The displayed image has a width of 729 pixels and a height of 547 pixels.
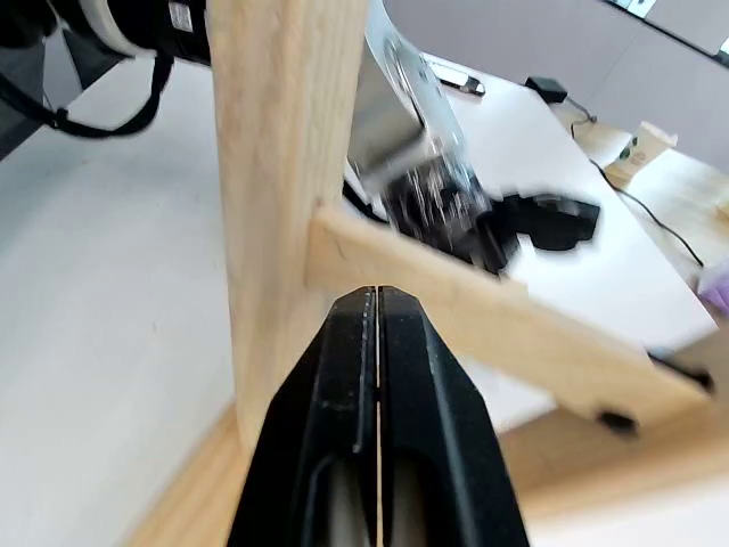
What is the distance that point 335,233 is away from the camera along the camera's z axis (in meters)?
0.112

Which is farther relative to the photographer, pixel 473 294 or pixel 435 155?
pixel 435 155

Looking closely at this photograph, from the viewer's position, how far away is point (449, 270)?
11.7 centimetres

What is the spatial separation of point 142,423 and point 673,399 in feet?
0.746

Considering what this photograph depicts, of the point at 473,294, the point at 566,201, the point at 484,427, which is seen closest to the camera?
the point at 484,427

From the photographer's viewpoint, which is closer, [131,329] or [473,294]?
[473,294]

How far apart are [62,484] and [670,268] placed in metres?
0.623

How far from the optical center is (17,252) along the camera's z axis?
20.7 cm

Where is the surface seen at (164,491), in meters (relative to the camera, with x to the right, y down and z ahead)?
(-0.096, 0.096, 0.159)

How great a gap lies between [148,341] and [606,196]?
2.076 ft

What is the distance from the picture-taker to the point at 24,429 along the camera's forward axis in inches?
6.14

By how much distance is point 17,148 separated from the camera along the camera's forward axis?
25.5cm

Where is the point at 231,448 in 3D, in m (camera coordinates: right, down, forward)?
(-0.072, 0.084, 0.174)

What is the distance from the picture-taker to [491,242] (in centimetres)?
20.5

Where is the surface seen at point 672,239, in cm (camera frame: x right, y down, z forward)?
(49.0, -6.8, 56.9)

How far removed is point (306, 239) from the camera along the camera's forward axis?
11.5 centimetres

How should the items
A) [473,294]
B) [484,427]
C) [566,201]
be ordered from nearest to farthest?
1. [484,427]
2. [473,294]
3. [566,201]

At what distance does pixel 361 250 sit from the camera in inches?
4.42

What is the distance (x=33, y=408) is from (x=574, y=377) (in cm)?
23.8

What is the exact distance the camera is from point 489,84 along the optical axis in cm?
75.2

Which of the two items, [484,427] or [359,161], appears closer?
[484,427]

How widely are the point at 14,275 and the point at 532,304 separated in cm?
27.5

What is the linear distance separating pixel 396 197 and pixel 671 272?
451 millimetres
